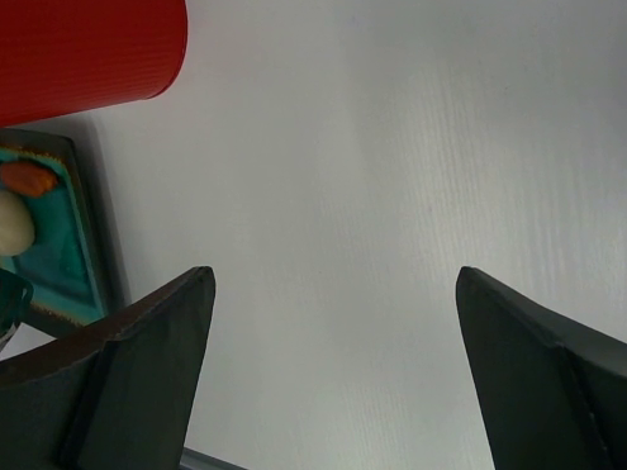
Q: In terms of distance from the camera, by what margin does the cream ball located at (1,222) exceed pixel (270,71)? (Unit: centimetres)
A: The cream ball located at (1,222) is 16.6 cm farther back.
